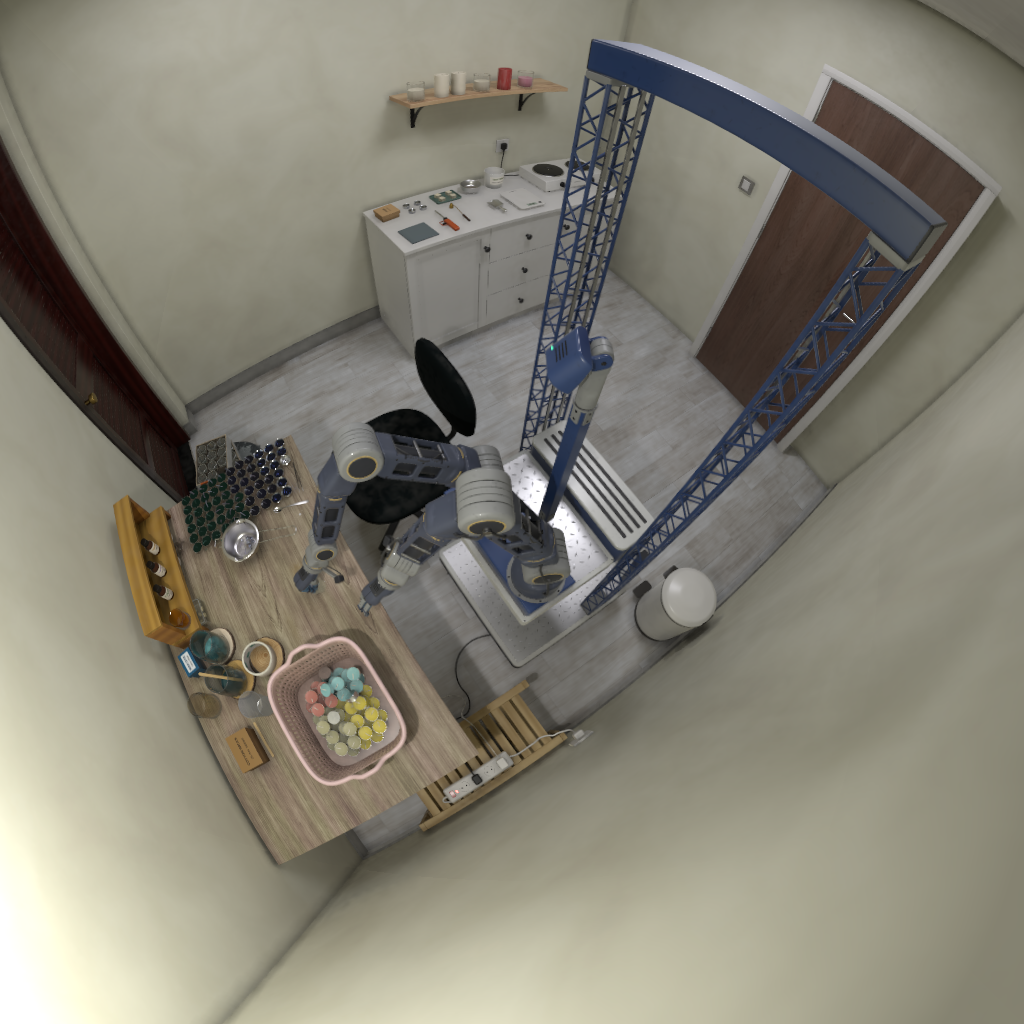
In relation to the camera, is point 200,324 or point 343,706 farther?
point 200,324

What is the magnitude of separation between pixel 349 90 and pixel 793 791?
8.657 ft

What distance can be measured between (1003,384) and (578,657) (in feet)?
6.366

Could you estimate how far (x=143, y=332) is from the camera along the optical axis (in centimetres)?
174.4

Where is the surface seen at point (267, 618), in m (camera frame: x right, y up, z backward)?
(-0.724, -0.315, -1.236)

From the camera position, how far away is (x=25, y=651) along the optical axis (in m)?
0.529

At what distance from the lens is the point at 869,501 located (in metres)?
1.311

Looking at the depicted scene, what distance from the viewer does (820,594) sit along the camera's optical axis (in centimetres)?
95.5

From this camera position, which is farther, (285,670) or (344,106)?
(344,106)

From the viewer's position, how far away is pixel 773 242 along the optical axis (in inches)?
73.88

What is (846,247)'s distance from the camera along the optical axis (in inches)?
60.98

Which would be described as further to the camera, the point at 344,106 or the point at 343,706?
the point at 344,106

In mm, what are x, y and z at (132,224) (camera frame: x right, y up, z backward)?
(-1653, 1252, -1290)

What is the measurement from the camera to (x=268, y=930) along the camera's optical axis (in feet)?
2.236

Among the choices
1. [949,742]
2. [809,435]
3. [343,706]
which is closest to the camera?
[949,742]

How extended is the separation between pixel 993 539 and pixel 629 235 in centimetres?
309.8

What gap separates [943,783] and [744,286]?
2.659 meters

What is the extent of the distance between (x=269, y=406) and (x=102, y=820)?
236.1 centimetres

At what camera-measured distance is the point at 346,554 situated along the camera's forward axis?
1.342 meters

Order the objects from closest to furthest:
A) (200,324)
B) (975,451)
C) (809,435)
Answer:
(975,451), (200,324), (809,435)

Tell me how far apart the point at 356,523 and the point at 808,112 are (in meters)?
2.921

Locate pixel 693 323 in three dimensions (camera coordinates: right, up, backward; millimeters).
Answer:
(1214, 1261, -2807)

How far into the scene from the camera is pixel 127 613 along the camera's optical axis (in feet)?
3.331
